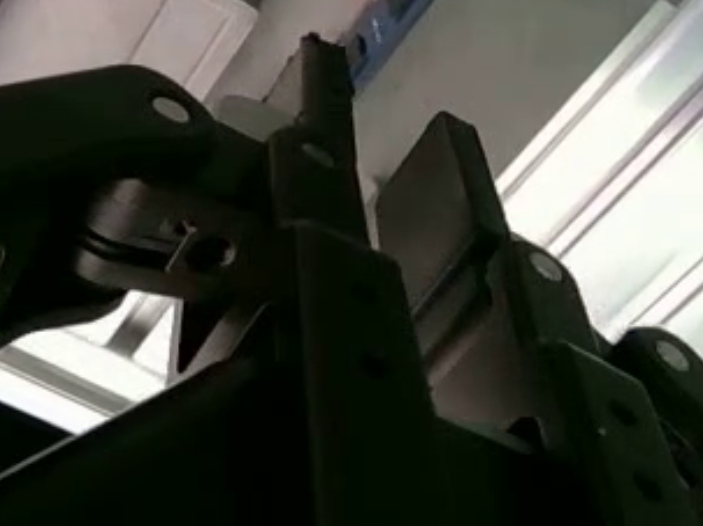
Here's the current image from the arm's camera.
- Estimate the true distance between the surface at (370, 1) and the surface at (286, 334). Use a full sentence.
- The 3D distance between the surface at (370, 1) and the surface at (286, 334) comes to 12.6 centimetres.
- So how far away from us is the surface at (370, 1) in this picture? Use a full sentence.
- From the viewpoint of this photo, the surface at (370, 1) is 19.7 centimetres away.
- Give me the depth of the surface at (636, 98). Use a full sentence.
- The picture puts the surface at (636, 98) at a depth of 22.0 centimetres.
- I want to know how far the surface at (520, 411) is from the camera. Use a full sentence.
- The distance from the camera to the surface at (520, 411) is 10.3 centimetres.
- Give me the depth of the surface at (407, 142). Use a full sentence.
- From the lens, the surface at (407, 142) is about 21.9 centimetres away.
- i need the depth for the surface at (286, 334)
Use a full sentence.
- The distance between the camera and the surface at (286, 334) comes out to 8.9 centimetres.
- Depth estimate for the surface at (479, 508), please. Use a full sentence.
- The depth of the surface at (479, 508) is 8.4 centimetres.
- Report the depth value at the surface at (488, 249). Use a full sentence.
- From the look of it, the surface at (488, 249) is 12.8 centimetres from the camera.
